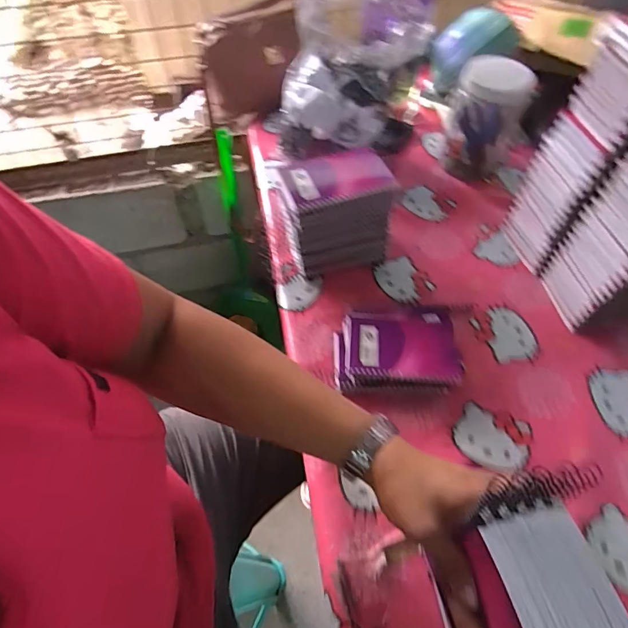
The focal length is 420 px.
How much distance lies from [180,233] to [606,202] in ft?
3.117

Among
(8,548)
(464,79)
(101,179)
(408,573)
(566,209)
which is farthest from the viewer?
(101,179)

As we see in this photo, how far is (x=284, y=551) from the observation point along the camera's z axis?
1.020 metres

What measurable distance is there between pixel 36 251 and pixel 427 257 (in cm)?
51.4

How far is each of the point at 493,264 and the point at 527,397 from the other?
207 mm

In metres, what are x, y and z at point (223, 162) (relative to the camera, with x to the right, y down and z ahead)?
(-0.220, -0.367, 1.016)

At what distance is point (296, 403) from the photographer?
0.340 m

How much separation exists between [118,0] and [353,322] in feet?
2.415

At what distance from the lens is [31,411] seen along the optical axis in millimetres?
201

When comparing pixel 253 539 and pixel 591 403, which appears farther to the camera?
pixel 253 539

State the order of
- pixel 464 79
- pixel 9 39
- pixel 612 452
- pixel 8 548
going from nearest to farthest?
pixel 8 548, pixel 612 452, pixel 464 79, pixel 9 39

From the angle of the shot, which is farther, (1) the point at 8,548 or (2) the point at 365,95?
(2) the point at 365,95

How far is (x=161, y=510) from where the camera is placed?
281 mm

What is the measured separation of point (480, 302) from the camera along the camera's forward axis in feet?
1.888

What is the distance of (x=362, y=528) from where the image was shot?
0.424 metres

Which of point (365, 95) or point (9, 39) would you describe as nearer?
point (365, 95)

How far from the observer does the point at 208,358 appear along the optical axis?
33.9 cm

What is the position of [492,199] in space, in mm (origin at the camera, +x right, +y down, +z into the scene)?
(291, -187, 690)

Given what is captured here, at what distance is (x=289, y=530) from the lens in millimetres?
1006

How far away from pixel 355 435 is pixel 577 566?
15.8 centimetres

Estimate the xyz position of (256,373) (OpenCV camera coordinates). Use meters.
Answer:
(-0.047, 0.049, 0.345)

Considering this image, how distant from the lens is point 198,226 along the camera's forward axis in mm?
1147

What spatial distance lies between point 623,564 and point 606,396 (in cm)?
17.8
